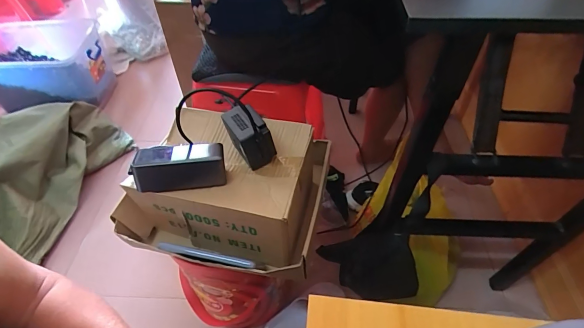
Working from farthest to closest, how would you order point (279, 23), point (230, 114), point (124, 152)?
point (124, 152), point (279, 23), point (230, 114)

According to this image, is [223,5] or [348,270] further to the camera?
[348,270]

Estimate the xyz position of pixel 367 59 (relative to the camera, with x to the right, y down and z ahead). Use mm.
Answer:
(167, -233, 747)

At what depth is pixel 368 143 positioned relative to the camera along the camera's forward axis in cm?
117.8

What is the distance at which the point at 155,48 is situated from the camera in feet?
4.751

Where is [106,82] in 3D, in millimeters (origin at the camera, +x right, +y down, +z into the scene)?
(-728, -321, 1323)

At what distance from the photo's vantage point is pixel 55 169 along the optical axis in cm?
102.6

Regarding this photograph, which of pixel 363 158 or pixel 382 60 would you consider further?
pixel 363 158

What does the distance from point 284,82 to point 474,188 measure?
71.5cm

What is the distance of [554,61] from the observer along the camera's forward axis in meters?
1.007

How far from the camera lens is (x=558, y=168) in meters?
0.523

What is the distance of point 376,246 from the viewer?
683mm

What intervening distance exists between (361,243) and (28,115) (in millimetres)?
1101

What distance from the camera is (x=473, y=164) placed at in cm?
52.1

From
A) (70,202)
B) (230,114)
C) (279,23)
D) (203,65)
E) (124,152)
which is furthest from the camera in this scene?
(124,152)

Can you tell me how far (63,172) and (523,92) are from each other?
57.57 inches

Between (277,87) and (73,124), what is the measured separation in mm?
798

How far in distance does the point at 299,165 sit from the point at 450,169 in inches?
9.39

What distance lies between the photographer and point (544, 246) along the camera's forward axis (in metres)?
0.696

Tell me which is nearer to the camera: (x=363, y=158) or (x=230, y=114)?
(x=230, y=114)

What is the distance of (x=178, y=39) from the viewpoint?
95.4cm

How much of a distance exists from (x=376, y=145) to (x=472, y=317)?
33.03 inches

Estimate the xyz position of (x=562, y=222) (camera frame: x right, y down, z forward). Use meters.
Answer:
(0.526, 0.114, 0.654)
